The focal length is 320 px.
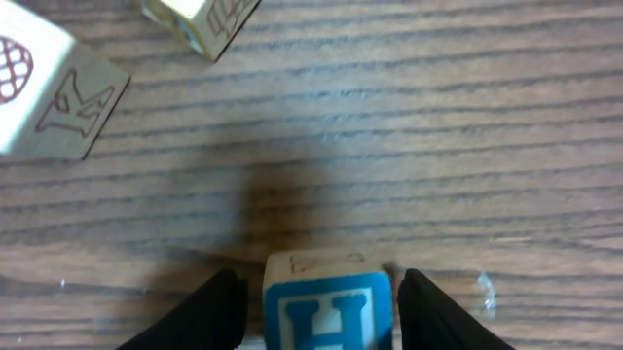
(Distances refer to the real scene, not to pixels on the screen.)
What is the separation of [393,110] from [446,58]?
2.6cm

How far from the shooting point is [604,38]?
0.113 meters

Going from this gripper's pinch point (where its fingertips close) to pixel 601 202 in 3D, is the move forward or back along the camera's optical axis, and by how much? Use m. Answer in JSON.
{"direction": "forward", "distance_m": 0.017}

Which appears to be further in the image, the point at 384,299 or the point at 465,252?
the point at 465,252

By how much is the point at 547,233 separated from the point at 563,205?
0.012 metres

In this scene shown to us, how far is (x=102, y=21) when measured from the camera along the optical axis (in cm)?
9.7

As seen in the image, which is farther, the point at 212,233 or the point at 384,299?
the point at 212,233

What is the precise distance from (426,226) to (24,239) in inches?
5.00

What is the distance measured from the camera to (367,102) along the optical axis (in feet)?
0.344

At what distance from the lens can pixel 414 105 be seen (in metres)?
0.106

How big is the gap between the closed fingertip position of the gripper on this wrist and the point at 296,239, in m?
0.016

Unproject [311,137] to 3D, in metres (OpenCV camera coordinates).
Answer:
(0.000, -0.013, 0.104)

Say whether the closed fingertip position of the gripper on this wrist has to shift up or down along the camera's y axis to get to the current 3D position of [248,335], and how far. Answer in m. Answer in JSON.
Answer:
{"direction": "down", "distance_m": 0.018}

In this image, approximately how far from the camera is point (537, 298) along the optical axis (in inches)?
4.35

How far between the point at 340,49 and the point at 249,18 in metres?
0.031

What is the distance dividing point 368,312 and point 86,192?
0.091 metres

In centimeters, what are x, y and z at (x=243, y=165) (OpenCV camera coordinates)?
(-2.2, -0.3, 10.1)

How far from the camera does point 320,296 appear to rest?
75mm

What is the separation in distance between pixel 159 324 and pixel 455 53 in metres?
0.116

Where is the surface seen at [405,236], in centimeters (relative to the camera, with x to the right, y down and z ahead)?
(3.1, 2.0, 10.6)

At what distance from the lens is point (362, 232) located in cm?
10.5

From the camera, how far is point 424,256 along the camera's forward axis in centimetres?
10.7

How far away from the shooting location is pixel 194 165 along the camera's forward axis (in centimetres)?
10.0

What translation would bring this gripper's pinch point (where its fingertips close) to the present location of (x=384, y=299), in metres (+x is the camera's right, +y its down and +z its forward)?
(0.018, -0.004, -0.020)

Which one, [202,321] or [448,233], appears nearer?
[202,321]
